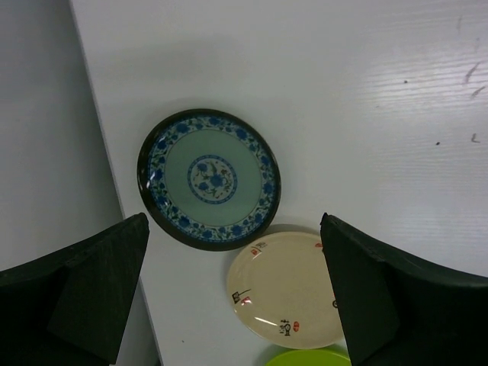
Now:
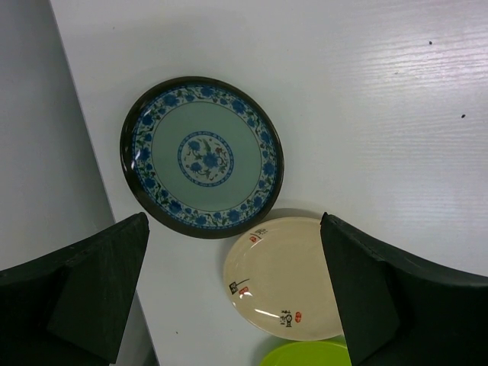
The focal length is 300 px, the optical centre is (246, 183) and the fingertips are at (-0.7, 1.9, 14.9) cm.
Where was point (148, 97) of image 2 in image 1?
[162, 127]
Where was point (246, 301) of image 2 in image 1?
[248, 310]
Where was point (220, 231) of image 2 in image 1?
[224, 244]
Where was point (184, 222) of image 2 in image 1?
[192, 235]
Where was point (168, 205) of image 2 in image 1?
[177, 220]
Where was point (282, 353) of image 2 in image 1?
[282, 361]
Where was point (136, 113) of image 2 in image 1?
[152, 140]
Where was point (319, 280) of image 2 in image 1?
[315, 291]
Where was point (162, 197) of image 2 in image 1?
[173, 212]
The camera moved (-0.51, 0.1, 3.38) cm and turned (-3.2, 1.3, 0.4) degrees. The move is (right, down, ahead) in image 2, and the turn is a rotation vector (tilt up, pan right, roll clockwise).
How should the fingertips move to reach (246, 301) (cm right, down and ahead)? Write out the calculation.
In image 1: (248, 310)
Lens distortion: small
With the camera's turn undone = (248, 310) rotated by (3.2, -1.3, -0.4) degrees = (242, 291)
Parallax in y = 291 − 301 = -10 px
Pixels from centre = 291 − 183 = 108 px
Depth = (focal length × move down − pixels from centre × move ahead) / parallax = (300 × 0.1 − 108 × 3.38) / (-10) = (30 − 365.04) / (-10) = -335.04 / (-10) = 33.5 cm
Right of the camera = (x − centre x) × depth / focal length = (246 − 246) × 33.5 / 300 = 0.0 cm
Down from the camera = (y − centre y) × depth / focal length = (301 − 183) × 33.5 / 300 = 13.2 cm
From the fingertips = (right, down, depth) − fingertips = (0.0, 13.2, 33.5) − (-0.7, 1.9, 14.9) = (0.7, 11.3, 18.6) cm
Between the fingers? no
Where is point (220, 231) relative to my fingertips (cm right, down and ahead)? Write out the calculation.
In image 1: (224, 244)
Lens distortion: small
With the camera's turn undone = (224, 244) rotated by (3.2, -1.3, -0.4) degrees = (218, 227)
Parallax in y = 227 − 231 = -4 px, too small to triangulate
Depth ≈ 29.3 cm
Right of the camera = (x − centre x) × depth / focal length = (220 − 246) × 29.3 / 300 = -2.5 cm
Down from the camera = (y − centre y) × depth / focal length = (231 − 183) × 29.3 / 300 = 4.7 cm
From the fingertips = (right, down, depth) − fingertips = (-2.5, 4.7, 29.3) − (-0.7, 1.9, 14.9) = (-1.8, 2.8, 14.4) cm
Between the fingers? no
